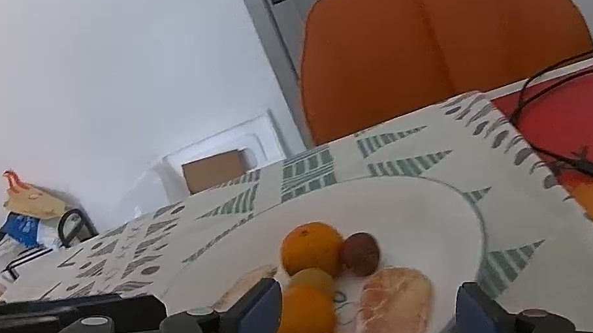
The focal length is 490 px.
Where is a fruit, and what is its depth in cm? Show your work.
Pixel: (313, 244)
Endpoints: (281, 248), (340, 249)
Apparent size = √((340 − 281)² + (249 − 248)²) = 59 px
Actual size ≈ 3.8 cm
Depth = focal length × actual size / apparent size = 490 × 3.8 / 59 = 31.6 cm
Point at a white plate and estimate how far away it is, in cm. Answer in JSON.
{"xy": [426, 226], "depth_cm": 29.1}
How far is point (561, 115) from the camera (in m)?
0.430
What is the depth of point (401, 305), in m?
0.244
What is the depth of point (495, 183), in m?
0.345
